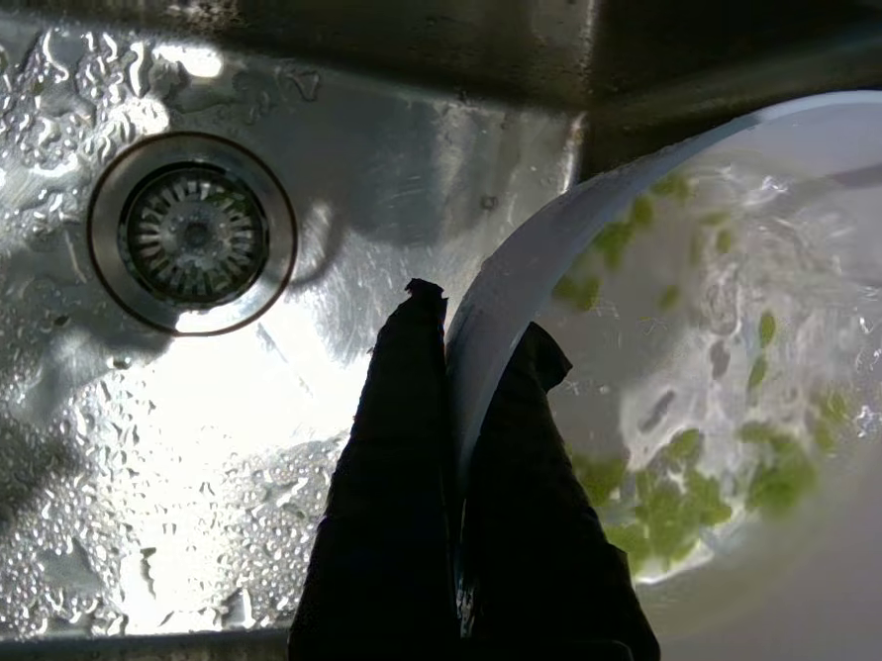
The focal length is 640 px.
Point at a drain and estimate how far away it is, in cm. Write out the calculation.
Location: (190, 221)
Opposite edges: (89, 237), (293, 230)
Size in the image = √((293 − 89)² + (237 − 230)²) = 204 px
True size ≈ 11.9 cm
Depth = focal length × true size ÷ size in the image = 640 × 11.9 ÷ 204 = 37.3 cm
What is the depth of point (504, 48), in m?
0.359
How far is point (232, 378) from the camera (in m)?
0.412
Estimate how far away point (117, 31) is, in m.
0.342
